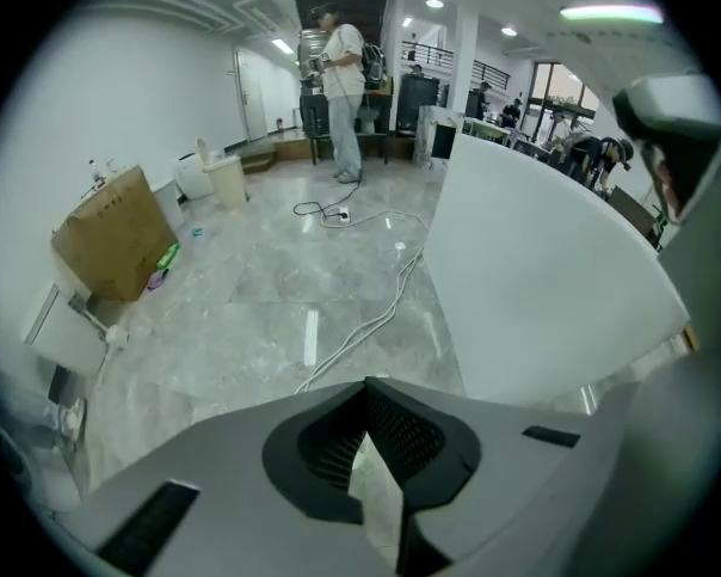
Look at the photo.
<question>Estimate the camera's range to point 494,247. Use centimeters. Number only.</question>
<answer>37.5</answer>
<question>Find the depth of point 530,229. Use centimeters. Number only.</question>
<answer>26.2</answer>
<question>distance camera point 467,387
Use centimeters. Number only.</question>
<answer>47.4</answer>
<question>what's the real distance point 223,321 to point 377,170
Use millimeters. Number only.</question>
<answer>2059</answer>
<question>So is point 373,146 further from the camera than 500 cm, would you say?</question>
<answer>no</answer>
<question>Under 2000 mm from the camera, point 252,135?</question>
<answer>no</answer>
